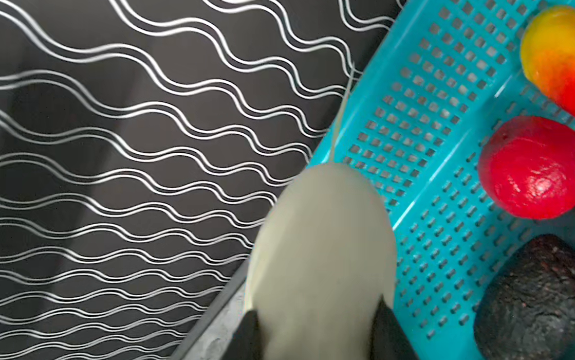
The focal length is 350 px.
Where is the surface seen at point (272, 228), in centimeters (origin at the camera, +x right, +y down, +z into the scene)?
(-0.4, 1.2, 10.1)

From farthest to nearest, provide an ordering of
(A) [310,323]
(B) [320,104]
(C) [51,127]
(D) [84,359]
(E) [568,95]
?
(D) [84,359]
(B) [320,104]
(C) [51,127]
(E) [568,95]
(A) [310,323]

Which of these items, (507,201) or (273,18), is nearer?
(507,201)

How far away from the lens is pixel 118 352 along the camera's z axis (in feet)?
2.069

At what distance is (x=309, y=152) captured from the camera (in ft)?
1.389

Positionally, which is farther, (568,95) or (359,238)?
(568,95)

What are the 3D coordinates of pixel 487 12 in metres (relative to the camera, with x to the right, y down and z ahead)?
(0.136, -0.106, 0.210)

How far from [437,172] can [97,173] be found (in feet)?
1.031

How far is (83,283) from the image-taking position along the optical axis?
469mm

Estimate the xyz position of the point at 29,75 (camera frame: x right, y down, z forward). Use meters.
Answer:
(-0.187, -0.073, 0.262)

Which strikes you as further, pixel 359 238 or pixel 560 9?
pixel 560 9

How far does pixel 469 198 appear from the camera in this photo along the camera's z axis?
267mm

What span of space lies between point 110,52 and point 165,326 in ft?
1.565

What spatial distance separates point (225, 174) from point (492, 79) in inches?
11.28

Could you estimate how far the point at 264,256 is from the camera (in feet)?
0.324

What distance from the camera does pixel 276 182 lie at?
0.445m

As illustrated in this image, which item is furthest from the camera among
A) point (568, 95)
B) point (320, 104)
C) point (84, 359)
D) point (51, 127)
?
point (84, 359)

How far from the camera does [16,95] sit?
270 millimetres

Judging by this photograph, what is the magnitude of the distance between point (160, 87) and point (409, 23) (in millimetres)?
211

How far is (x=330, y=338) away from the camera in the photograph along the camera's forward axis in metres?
0.086

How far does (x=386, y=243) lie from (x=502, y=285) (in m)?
0.150

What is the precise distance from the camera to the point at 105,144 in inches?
12.88

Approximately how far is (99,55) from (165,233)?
0.237 meters
